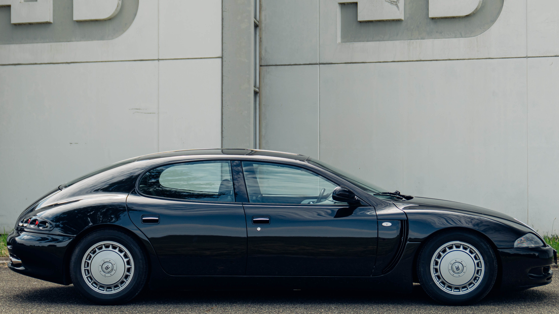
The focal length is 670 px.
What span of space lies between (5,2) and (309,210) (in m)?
8.55

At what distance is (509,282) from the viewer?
5.80 meters

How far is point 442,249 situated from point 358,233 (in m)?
0.75

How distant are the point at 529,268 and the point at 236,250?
2.55 m

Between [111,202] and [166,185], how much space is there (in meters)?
0.51

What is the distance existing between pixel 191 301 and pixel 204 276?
1.29 feet

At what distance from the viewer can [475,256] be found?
581 centimetres

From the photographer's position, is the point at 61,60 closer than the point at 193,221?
No

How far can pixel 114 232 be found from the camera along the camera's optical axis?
19.4 feet

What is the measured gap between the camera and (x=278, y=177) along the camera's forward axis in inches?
238

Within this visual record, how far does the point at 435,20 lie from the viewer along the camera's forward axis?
37.2 feet

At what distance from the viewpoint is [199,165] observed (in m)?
6.16

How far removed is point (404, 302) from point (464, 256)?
0.68 m

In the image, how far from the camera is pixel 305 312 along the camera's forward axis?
18.3ft

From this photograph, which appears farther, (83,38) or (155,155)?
(83,38)

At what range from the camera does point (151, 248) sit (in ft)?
19.2

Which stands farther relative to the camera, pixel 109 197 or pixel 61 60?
pixel 61 60

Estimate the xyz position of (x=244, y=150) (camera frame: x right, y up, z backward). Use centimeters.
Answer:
(-34, 6, -653)

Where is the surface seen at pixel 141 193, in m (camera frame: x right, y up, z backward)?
(-1.24, -0.33, -6.02)

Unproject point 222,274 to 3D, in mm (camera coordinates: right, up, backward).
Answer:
(-502, -1031, -5852)

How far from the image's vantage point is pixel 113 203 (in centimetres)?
593
